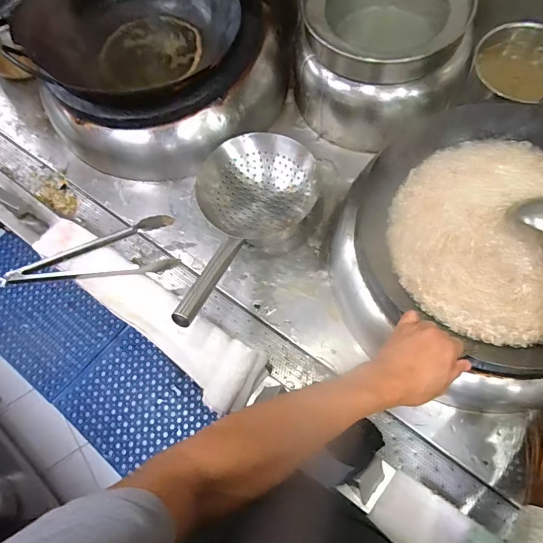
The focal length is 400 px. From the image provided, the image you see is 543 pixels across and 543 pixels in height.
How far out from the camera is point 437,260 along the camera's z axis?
0.636 metres

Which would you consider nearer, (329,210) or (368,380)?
(368,380)

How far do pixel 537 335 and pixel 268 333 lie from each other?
0.447 m

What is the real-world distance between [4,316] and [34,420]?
50.4 cm

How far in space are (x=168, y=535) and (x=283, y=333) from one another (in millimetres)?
502

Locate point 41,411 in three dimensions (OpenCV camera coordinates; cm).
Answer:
(-89.8, 56.3, 154.8)

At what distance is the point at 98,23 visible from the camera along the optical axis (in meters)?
1.002

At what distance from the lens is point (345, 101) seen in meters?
0.878

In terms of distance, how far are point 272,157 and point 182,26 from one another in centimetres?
41.3

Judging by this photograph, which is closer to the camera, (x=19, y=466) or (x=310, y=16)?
(x=310, y=16)

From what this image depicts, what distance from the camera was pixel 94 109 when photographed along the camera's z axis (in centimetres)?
87.5

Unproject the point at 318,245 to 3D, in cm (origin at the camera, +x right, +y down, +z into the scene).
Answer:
(10.0, -4.6, 82.0)

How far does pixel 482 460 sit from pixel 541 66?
2.595 feet

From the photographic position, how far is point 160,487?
306mm

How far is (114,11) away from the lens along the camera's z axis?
1.015 metres

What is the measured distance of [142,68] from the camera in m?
0.970

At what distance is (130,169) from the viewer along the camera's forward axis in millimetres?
952

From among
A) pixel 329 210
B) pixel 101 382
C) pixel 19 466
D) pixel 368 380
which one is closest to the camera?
pixel 368 380

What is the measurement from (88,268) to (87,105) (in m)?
0.329

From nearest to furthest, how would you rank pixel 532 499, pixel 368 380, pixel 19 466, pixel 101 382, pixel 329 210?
1. pixel 368 380
2. pixel 532 499
3. pixel 329 210
4. pixel 19 466
5. pixel 101 382

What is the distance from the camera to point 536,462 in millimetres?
550

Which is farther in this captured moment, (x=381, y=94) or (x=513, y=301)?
(x=381, y=94)

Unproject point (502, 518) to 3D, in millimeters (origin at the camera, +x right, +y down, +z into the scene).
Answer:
(362, 387, 549)
